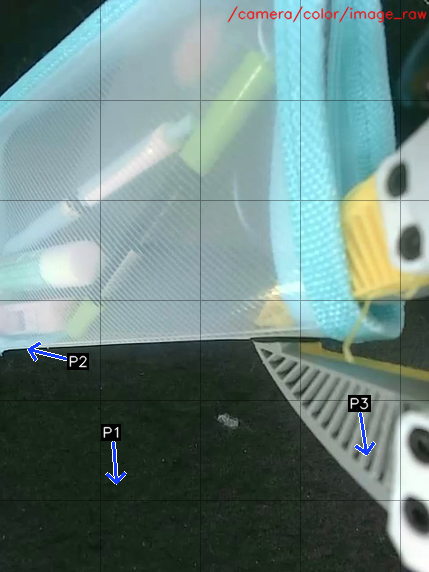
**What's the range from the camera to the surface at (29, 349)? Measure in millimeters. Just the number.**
244

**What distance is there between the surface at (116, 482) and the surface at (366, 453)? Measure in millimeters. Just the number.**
198

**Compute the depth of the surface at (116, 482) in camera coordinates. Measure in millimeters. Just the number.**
244

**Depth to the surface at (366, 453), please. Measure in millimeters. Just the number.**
85

